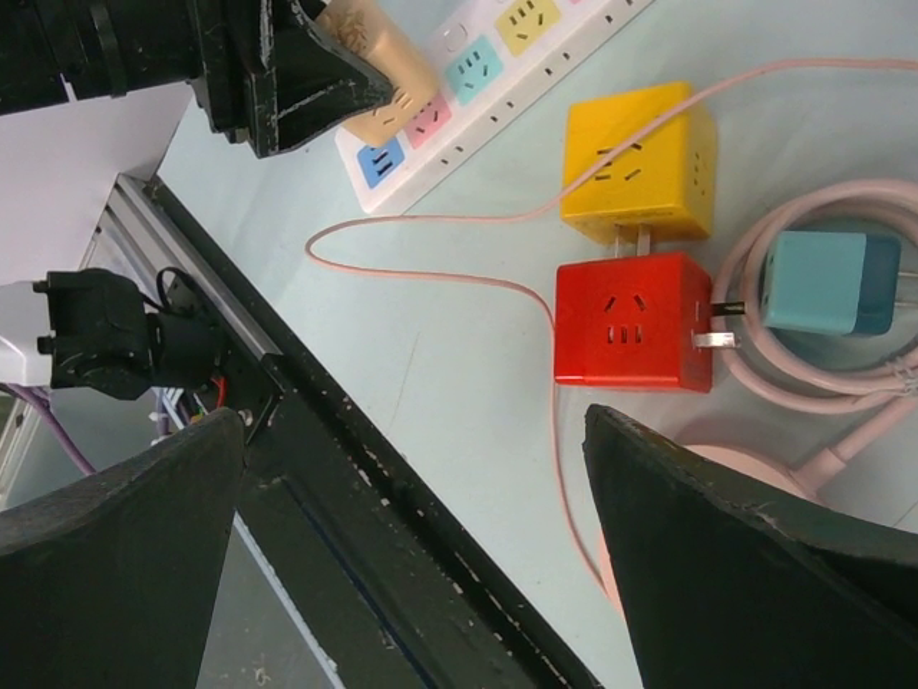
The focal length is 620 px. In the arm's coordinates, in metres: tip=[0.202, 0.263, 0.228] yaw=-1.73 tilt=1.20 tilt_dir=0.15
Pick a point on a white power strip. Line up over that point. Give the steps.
White power strip: at (505, 49)
Where the gripper would land: (675, 449)
Error right in the picture ≈ -0.064 m
Error up in the picture ≈ 0.237 m
Picture right, in the arm's axes = (cos(yaw), sin(yaw)) = (cos(-1.73), sin(-1.73)) = (-0.159, -0.987)
Picture up, in the arm's axes = (-sin(yaw), cos(yaw)) = (0.987, -0.159)
Move = error right * picture right + error up * picture up = -0.064 * (-0.159, -0.987) + 0.237 * (0.987, -0.159) = (0.244, 0.025) m
Goal = tip + move = (0.202, 0.263) + (0.244, 0.025) = (0.446, 0.288) m
Length of the move = sqrt(0.244^2 + 0.025^2) = 0.245 m
Lined up already (within 0.02 m)? 0.245 >= 0.02, so no
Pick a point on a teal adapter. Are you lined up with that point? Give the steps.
Teal adapter: at (829, 276)
Where the gripper would land: (675, 449)
Error right in the picture ≈ 0.077 m
Error up in the picture ≈ 0.067 m
Picture right, in the arm's axes = (cos(yaw), sin(yaw)) = (cos(-1.73), sin(-1.73)) = (-0.159, -0.987)
Picture up, in the arm's axes = (-sin(yaw), cos(yaw)) = (0.987, -0.159)
Move = error right * picture right + error up * picture up = 0.077 * (-0.159, -0.987) + 0.067 * (0.987, -0.159) = (0.054, -0.087) m
Goal = tip + move = (0.202, 0.263) + (0.054, -0.087) = (0.256, 0.176) m
Length of the move = sqrt(0.054^2 + (-0.087)^2) = 0.102 m
Lined up (within 0.02 m)? 0.102 >= 0.02, so no
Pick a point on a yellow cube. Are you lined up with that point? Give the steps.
Yellow cube: at (649, 193)
Where the gripper would land: (675, 449)
Error right in the picture ≈ 0.017 m (measured parallel to the ground, though from here the point appears left of the landing spot)
Error up in the picture ≈ 0.111 m
Picture right, in the arm's axes = (cos(yaw), sin(yaw)) = (cos(-1.73), sin(-1.73)) = (-0.159, -0.987)
Picture up, in the arm's axes = (-sin(yaw), cos(yaw)) = (0.987, -0.159)
Move = error right * picture right + error up * picture up = 0.017 * (-0.159, -0.987) + 0.111 * (0.987, -0.159) = (0.107, -0.034) m
Goal = tip + move = (0.202, 0.263) + (0.107, -0.034) = (0.309, 0.229) m
Length of the move = sqrt(0.107^2 + (-0.034)^2) = 0.112 m
Lined up (within 0.02 m)? 0.112 >= 0.02, so no
